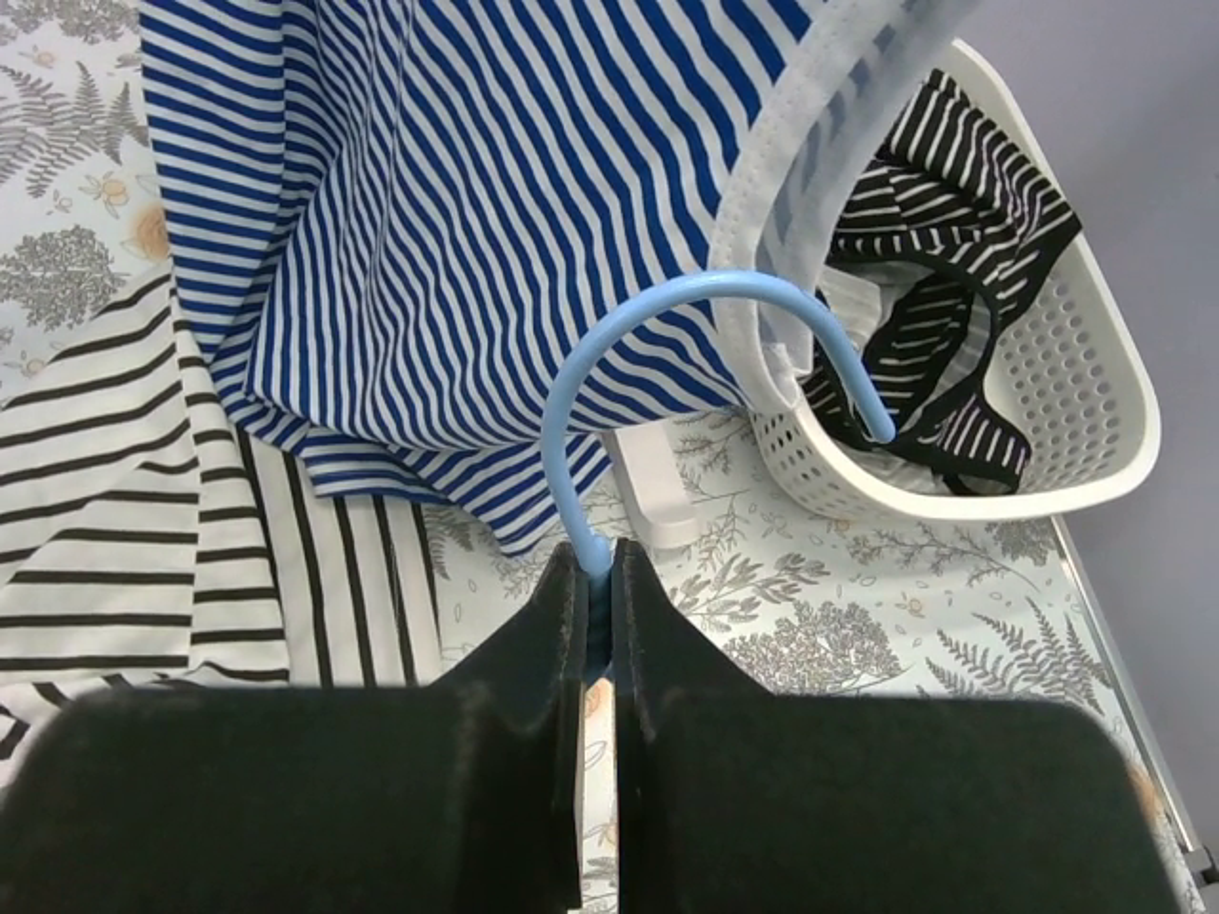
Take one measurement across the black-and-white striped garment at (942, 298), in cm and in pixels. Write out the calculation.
Physical span ≈ 18.9 cm
Edges: (907, 458), (983, 114)
Span in pixels = √((983 − 907)² + (458 − 114)²) = 352 px
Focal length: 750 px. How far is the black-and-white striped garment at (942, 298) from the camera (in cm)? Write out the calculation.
Distance = focal length × physical span / span in pixels = 750 × 18.9 / 352 = 40.3 cm
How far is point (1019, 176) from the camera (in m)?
0.404
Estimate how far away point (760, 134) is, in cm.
16.4
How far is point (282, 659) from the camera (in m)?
0.328
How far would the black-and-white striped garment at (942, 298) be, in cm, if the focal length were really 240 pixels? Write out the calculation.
Distance = focal length × physical span / span in pixels = 240 × 18.9 / 352 = 12.9 cm
